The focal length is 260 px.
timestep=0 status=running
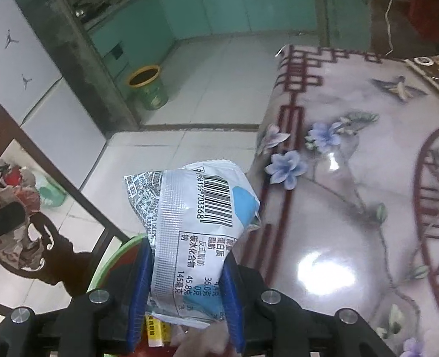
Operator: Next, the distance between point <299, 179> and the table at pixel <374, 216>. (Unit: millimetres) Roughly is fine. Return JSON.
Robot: {"result_mm": 118}
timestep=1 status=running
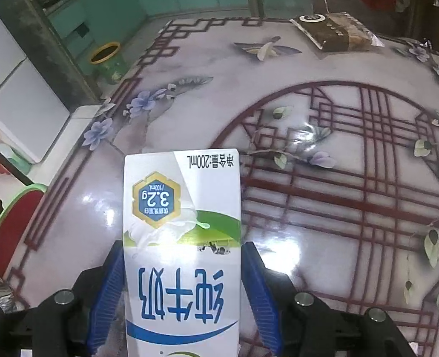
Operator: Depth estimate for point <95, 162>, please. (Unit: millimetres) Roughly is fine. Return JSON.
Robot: {"result_mm": 359}
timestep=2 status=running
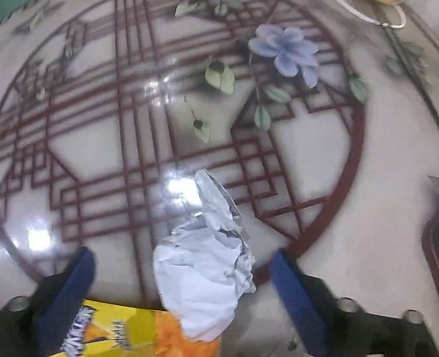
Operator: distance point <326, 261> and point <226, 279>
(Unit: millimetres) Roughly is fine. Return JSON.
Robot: {"result_mm": 85}
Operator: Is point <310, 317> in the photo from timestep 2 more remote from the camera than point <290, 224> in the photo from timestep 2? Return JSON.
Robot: {"result": false}
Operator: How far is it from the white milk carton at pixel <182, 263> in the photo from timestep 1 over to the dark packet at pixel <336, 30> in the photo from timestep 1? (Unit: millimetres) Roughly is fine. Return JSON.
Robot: {"result_mm": 475}
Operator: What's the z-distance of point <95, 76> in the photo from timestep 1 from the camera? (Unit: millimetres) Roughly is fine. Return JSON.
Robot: {"result_mm": 1774}
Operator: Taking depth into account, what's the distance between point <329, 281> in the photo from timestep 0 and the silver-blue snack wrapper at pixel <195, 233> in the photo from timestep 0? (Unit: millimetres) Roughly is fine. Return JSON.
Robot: {"result_mm": 227}
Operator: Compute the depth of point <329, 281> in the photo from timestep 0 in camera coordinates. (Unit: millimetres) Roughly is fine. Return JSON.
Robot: {"result_mm": 261}
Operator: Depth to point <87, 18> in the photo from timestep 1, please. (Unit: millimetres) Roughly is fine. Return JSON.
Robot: {"result_mm": 1639}
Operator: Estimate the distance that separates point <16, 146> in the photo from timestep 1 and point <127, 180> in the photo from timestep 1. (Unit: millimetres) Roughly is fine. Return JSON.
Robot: {"result_mm": 1785}
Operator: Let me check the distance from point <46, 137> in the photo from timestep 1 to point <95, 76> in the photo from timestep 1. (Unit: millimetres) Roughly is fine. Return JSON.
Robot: {"result_mm": 622}
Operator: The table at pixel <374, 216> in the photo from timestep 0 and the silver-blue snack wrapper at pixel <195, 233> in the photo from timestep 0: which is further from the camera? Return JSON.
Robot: {"result": "table"}
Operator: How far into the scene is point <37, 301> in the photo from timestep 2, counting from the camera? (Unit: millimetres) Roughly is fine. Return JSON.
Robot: {"result_mm": 62}
